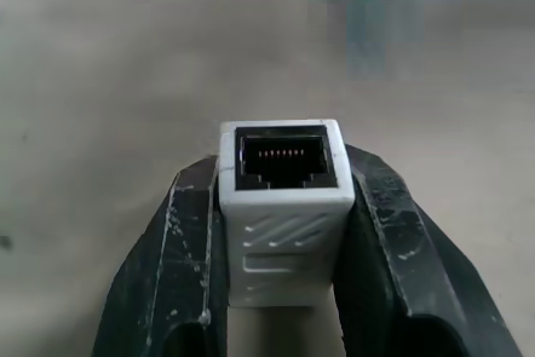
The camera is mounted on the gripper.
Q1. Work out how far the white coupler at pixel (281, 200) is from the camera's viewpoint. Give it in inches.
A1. 3 in

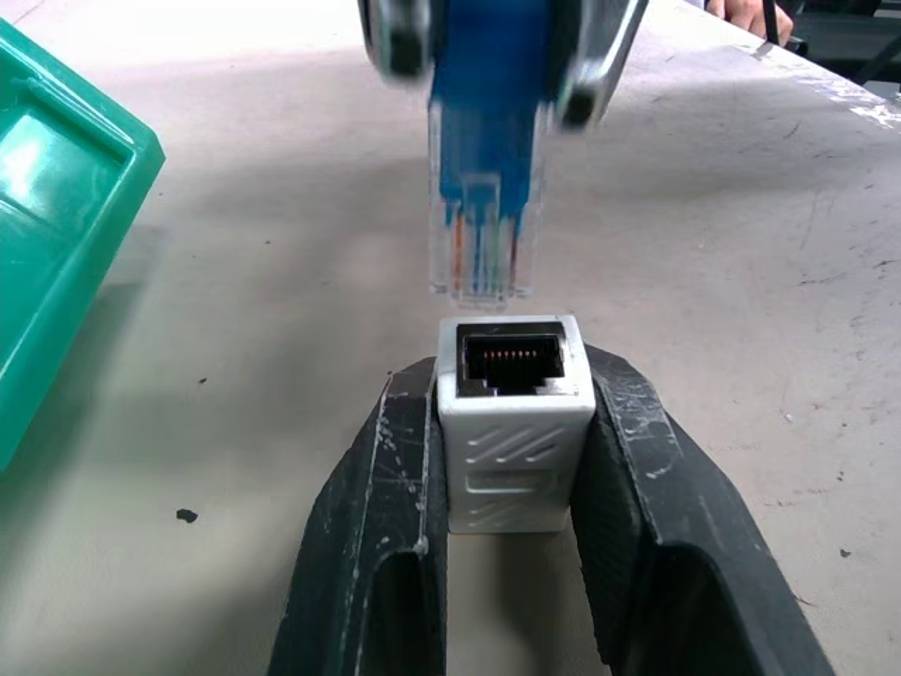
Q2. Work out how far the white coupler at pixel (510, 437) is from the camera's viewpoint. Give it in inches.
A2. 3 in

